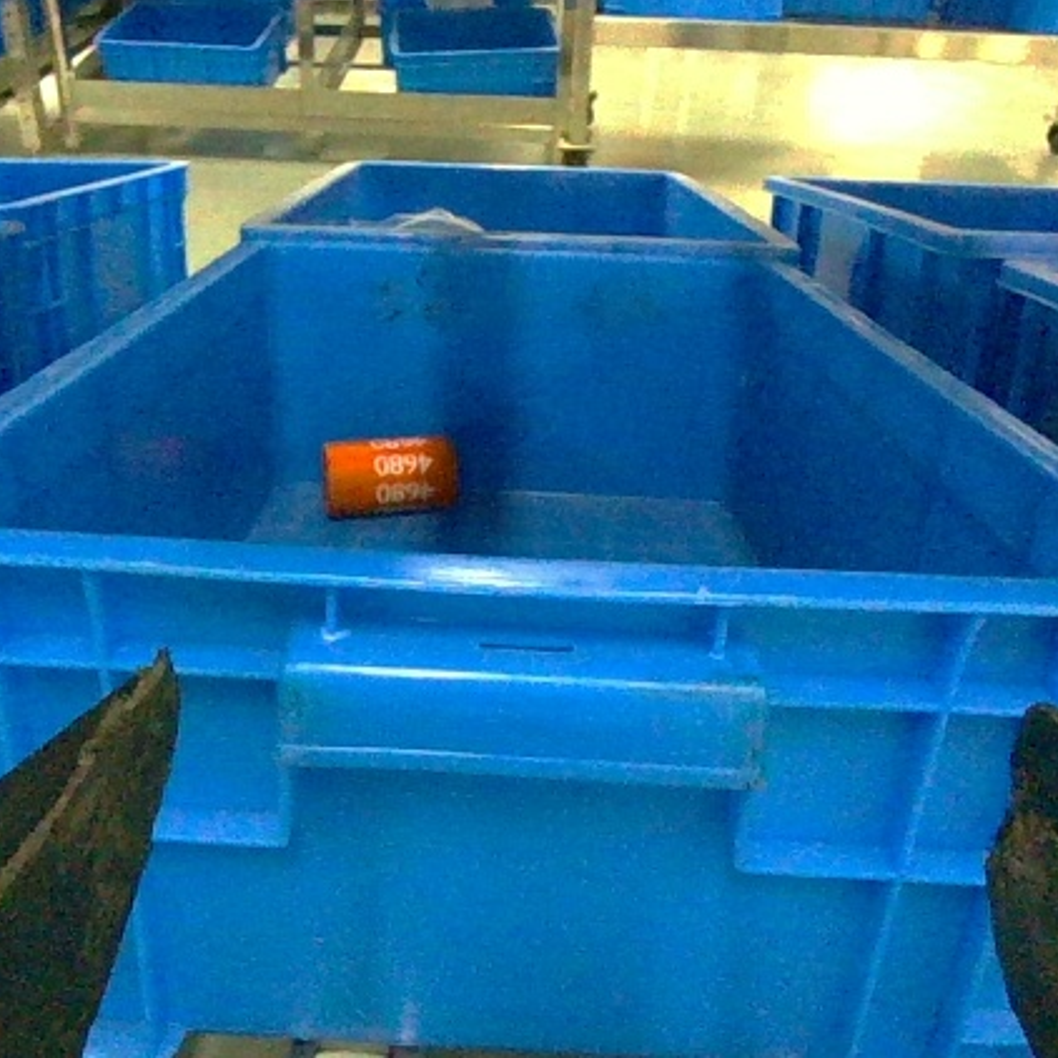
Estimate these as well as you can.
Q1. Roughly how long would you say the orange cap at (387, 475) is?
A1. about 83 millimetres

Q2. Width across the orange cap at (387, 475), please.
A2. about 44 millimetres

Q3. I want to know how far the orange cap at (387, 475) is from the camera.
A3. about 597 millimetres

